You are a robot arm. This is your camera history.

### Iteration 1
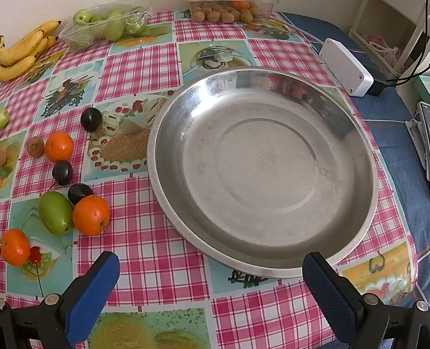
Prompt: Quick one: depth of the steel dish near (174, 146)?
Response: 21.0 cm


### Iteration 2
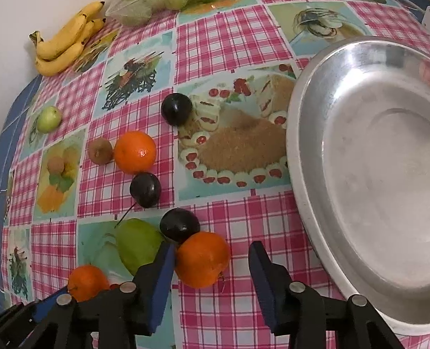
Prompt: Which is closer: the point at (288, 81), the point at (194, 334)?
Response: the point at (194, 334)

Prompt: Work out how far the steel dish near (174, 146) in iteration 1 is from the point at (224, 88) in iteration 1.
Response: 9.5 cm

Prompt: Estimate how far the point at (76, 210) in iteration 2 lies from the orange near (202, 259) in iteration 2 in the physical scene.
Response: 16.6 cm

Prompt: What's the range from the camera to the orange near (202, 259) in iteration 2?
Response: 11.4 cm

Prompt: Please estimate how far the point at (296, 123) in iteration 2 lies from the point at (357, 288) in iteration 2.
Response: 10.1 cm

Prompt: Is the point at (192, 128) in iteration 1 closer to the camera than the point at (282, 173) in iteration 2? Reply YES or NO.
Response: NO

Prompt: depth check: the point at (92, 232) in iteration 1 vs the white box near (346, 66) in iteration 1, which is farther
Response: the white box near (346, 66) in iteration 1

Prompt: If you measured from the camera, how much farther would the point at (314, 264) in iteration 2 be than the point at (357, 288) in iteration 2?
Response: 3.6 cm

